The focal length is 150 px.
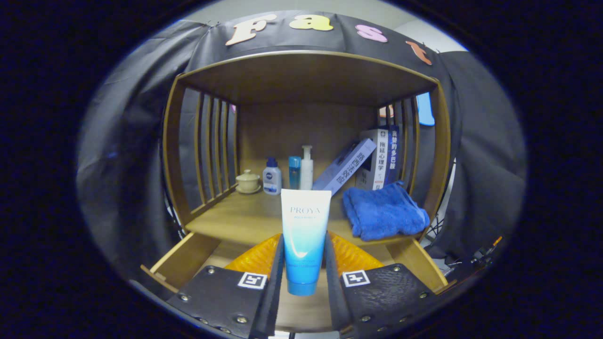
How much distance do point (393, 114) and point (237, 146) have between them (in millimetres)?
575

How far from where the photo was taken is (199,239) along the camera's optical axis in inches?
10.96

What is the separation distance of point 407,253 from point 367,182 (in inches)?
10.77

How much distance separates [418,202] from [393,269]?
0.82 m

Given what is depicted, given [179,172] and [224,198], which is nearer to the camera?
[179,172]

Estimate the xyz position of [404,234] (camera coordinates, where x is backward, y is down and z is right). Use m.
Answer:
(-0.247, 0.139, 0.204)

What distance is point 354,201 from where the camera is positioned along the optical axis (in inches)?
12.90

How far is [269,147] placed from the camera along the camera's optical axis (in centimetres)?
55.7

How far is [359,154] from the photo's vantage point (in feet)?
1.27

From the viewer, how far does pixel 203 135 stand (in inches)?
13.82

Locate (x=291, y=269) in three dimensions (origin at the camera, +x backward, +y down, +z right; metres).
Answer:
(-0.115, 0.096, -0.012)

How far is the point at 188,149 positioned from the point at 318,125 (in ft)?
1.97

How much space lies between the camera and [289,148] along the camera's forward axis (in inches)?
21.93

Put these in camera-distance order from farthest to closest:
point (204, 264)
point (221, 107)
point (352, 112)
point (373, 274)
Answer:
point (352, 112)
point (221, 107)
point (204, 264)
point (373, 274)

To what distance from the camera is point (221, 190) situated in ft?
1.45

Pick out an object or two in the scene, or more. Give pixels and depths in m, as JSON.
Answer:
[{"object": "white pump bottle", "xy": [307, 167], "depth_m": 0.502}, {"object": "desk", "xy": [245, 219], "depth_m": 0.337}, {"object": "hutch", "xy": [306, 75], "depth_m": 0.280}, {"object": "small lidded cup", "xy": [248, 181], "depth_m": 0.482}, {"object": "tube", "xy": [304, 235], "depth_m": 0.120}, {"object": "folded blue towel", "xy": [384, 212], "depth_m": 0.267}]

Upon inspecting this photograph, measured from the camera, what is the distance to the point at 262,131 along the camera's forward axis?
54.3 cm

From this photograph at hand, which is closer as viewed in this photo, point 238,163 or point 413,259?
point 413,259
